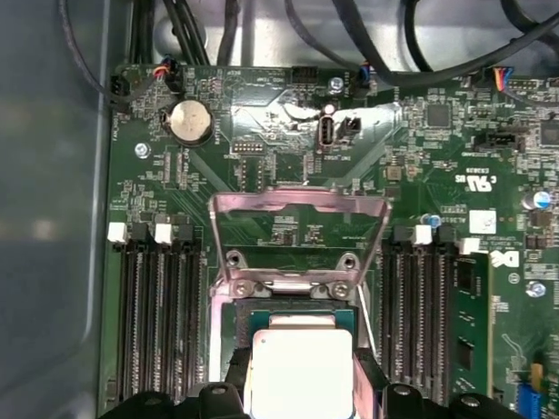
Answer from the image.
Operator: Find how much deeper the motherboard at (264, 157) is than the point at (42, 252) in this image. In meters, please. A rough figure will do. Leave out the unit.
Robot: 0.05
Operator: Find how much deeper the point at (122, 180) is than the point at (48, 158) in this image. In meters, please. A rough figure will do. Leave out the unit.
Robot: 0.04
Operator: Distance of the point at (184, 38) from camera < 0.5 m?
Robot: Yes
